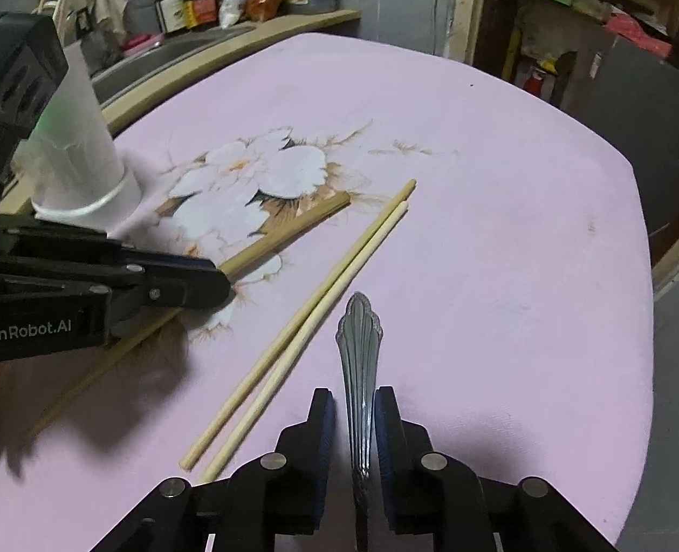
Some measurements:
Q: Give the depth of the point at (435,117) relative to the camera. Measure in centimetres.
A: approx. 23.7 cm
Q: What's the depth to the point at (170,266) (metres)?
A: approx. 0.126 m
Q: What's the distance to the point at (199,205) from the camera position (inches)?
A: approx. 7.3 in
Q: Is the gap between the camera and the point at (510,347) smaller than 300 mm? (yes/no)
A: yes
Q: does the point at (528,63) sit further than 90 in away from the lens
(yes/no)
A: no
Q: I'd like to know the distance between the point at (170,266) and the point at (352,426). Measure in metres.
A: approx. 0.097 m
